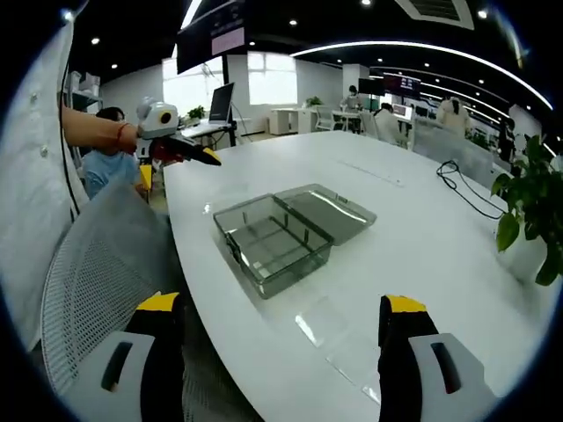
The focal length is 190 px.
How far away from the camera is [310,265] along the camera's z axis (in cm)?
22.7

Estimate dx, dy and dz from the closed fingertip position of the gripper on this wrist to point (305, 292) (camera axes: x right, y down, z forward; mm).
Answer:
(25, 37, 96)

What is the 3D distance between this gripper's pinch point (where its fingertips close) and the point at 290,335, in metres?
0.085

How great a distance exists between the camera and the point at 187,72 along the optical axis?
3.208 meters

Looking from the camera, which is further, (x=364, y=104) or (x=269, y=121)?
(x=269, y=121)

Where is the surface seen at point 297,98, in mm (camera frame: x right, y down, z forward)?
(476, -3643, 4961)

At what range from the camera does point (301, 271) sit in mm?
221

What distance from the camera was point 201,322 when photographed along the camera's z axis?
18.5cm

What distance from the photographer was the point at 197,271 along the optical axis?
0.250 meters

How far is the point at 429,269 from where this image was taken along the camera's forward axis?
0.222 m

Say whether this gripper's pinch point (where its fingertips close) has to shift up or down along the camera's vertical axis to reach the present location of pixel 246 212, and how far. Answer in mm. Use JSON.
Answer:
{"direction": "up", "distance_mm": 66}

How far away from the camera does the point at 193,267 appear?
0.837 ft

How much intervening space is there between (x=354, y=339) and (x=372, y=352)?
0.088 ft

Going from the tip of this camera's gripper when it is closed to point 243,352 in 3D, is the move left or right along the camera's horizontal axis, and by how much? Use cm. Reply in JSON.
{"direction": "left", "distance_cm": 4.6}

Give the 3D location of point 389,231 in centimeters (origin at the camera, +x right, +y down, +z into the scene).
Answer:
(20.1, 3.1, 30.8)

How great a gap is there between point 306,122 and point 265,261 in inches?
157.73

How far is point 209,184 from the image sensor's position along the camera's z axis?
0.505 m

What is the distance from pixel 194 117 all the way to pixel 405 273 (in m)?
3.553

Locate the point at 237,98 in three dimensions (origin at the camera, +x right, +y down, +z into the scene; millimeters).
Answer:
(-1225, -3140, 4220)

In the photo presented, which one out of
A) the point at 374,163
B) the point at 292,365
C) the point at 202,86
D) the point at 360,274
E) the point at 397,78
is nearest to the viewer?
the point at 292,365

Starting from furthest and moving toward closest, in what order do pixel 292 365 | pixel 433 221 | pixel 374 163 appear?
pixel 374 163 → pixel 433 221 → pixel 292 365

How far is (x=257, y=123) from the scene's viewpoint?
15.836 ft

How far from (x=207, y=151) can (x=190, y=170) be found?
360 millimetres

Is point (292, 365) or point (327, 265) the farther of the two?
point (327, 265)

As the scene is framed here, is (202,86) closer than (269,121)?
Yes

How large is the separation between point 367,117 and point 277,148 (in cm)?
164.3

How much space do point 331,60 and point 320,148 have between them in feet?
19.764
